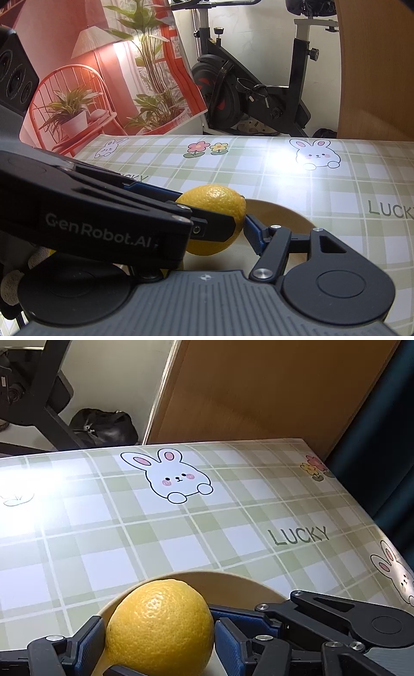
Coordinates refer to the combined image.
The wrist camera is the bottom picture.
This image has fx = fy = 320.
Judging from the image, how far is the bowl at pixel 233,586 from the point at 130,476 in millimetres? 151 mm.
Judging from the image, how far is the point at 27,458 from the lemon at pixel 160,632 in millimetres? 240 mm.
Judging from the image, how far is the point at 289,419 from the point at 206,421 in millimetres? 139 mm.
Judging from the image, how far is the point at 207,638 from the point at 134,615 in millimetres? 36 mm.
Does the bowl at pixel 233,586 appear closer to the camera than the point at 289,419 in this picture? Yes.
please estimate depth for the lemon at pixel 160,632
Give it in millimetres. 129 mm.
